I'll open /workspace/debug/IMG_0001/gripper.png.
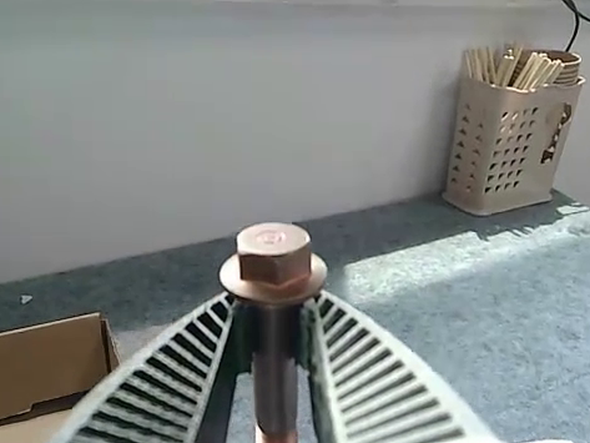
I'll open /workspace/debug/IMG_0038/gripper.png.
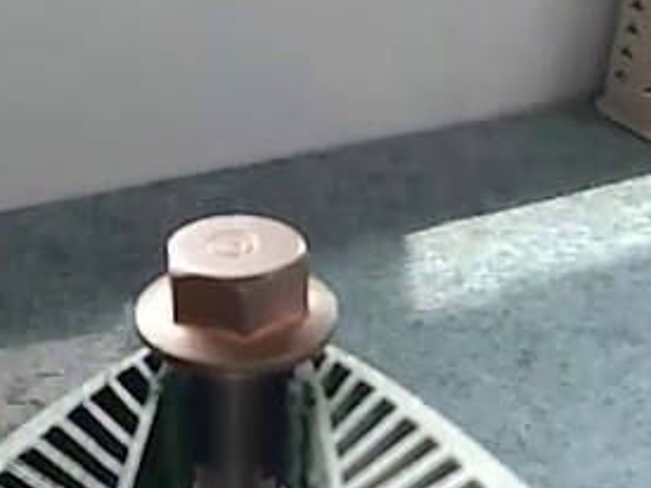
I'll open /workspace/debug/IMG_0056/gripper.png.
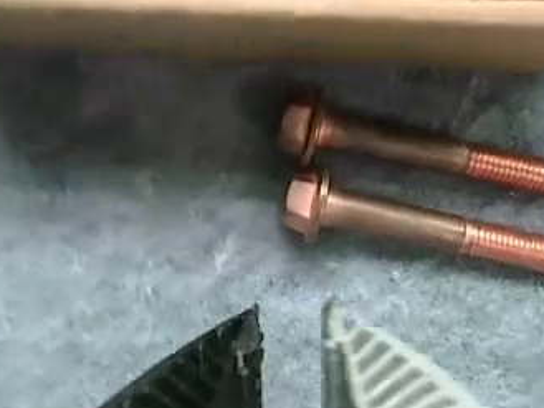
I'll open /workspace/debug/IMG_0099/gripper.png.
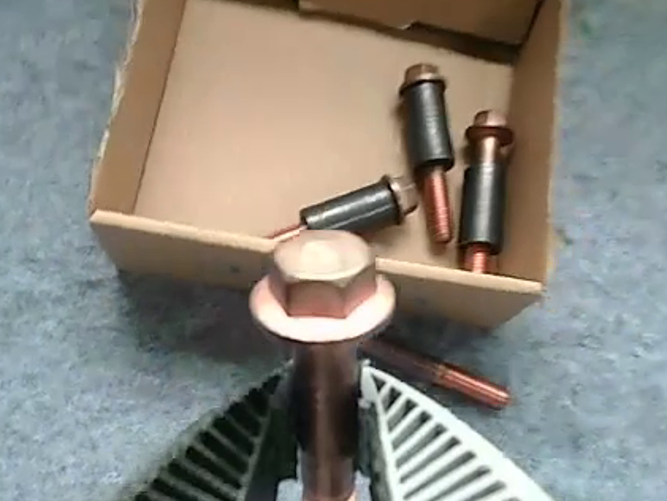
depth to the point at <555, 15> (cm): 28.1
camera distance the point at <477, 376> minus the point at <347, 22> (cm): -5.0
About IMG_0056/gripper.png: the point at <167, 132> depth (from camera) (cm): 19.1
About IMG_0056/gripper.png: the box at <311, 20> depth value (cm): 14.5
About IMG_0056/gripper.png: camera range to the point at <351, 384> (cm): 11.0
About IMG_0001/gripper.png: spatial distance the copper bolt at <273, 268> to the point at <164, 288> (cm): 40.8
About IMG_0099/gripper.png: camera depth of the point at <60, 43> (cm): 30.6
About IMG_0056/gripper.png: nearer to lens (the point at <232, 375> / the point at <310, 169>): point at <232, 375>
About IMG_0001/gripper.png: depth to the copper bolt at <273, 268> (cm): 11.2
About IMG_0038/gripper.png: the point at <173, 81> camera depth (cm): 54.7
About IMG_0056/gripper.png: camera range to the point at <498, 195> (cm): 19.0
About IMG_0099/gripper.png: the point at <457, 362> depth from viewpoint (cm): 27.7
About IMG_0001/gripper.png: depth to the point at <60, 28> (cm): 42.7
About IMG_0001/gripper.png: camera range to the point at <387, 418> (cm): 8.4
